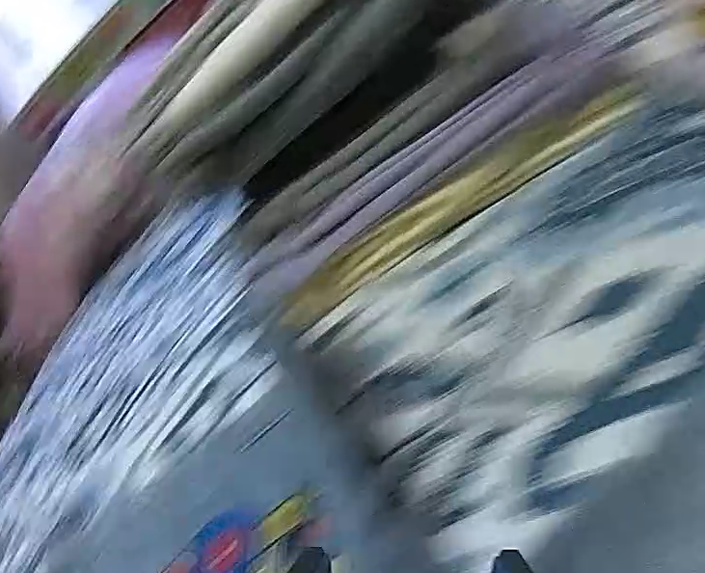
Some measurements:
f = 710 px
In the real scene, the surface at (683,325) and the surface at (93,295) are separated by 48.9 inches, point to point.
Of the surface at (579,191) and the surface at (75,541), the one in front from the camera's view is the surface at (579,191).
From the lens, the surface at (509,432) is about 10.3 inches away.
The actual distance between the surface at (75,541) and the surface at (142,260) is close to 26.8 inches.
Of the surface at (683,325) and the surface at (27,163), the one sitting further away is the surface at (27,163).
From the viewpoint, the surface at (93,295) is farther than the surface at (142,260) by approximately 7.6 inches.
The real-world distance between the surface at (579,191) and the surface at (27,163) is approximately 69.1 inches.
